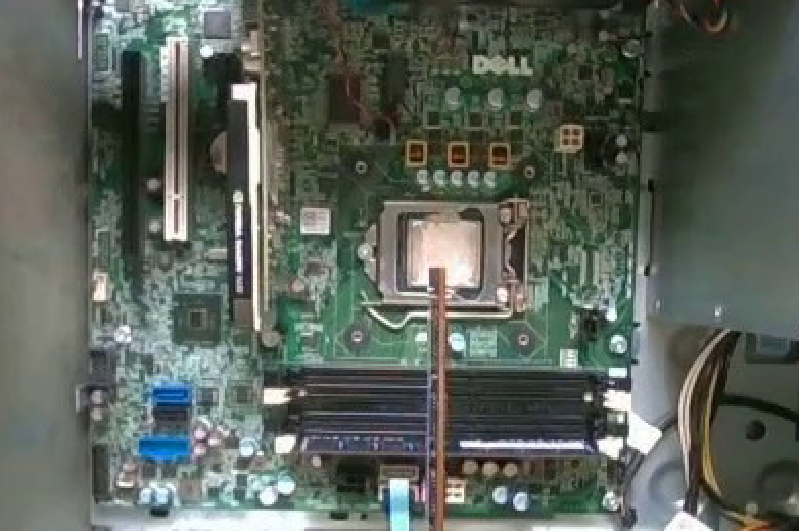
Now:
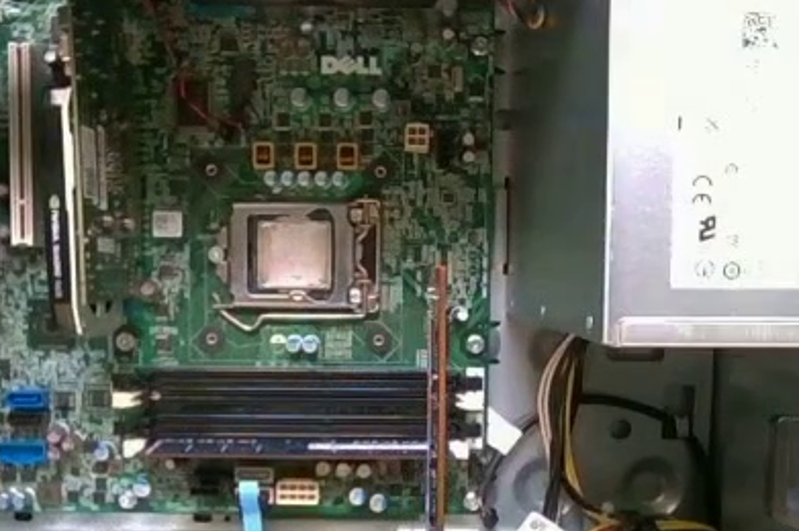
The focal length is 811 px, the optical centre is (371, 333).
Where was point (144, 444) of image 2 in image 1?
[295, 441]
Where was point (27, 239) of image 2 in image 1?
[181, 235]
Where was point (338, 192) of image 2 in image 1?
[488, 192]
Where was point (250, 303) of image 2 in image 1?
[398, 301]
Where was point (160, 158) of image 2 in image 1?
[310, 154]
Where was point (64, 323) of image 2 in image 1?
[243, 319]
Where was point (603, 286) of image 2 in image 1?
out of view
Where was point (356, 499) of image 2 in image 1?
[500, 498]
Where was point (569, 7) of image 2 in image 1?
[769, 13]
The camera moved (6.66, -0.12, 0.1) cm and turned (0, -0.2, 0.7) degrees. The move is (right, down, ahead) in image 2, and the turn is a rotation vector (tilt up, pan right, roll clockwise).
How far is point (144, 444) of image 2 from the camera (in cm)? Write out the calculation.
Same point in image 1: (295, 441)
Lens distortion: small
Corrected for the turn = (295, 441) rotated by (0, 0.2, -0.7) degrees = (299, 442)
Disparity in x = 299 - 144 = 155 px
Pixels from centre = 299 - 371 = -72 px
Depth = (focal length * move right - pixels from centre * move ahead) / disparity = (811 * 6.66 - (-72) * 0.1) / 155 = (5401.26 - (-7.2)) / 155 = 5408.46 / 155 = 34.9 cm
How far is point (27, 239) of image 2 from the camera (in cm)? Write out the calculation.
Same point in image 1: (181, 235)
Lens distortion: small
Corrected for the turn = (181, 235) rotated by (0, 0.2, -0.7) degrees = (183, 237)
Disparity in x = 183 - 27 = 156 px
Pixels from centre = 183 - 371 = -188 px
Depth = (focal length * move right - pixels from centre * move ahead) / disparity = (811 * 6.66 - (-188) * 0.1) / 156 = (5401.26 - (-18.8)) / 156 = 5420.06 / 156 = 34.7 cm
